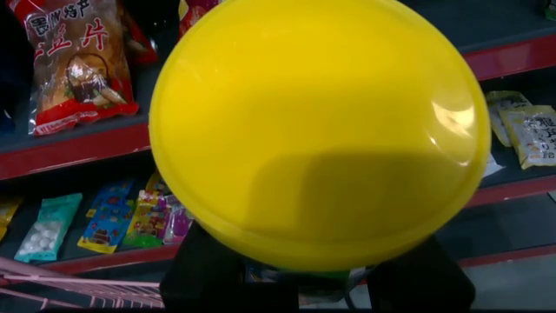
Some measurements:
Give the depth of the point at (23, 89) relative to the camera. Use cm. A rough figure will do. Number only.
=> 56
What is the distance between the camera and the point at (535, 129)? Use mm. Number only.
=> 727
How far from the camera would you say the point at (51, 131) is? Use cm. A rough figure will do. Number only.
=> 44
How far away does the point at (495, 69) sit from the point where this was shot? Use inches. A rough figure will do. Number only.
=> 15
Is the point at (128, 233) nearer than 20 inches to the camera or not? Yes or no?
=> no
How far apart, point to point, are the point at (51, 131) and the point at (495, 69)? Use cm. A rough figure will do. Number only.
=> 66
